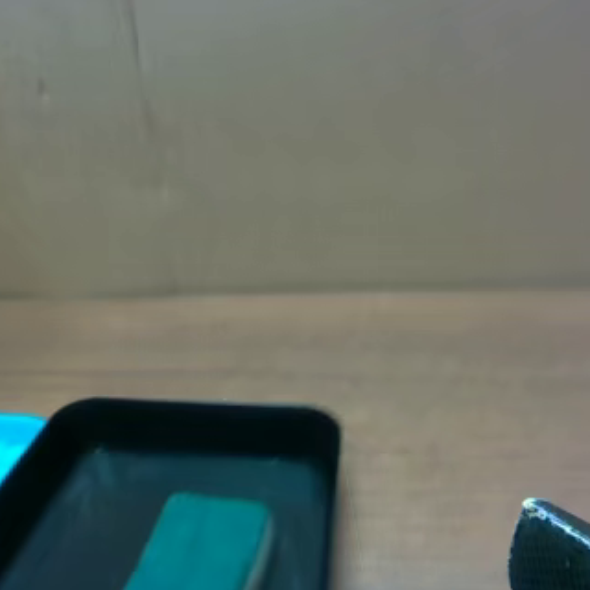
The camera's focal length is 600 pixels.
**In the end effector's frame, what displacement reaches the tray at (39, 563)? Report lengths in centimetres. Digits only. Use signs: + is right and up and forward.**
[-10.1, -19.1, +16.7]

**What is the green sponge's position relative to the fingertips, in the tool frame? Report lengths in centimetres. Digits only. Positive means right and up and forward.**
[-1.4, -15.5, +12.1]

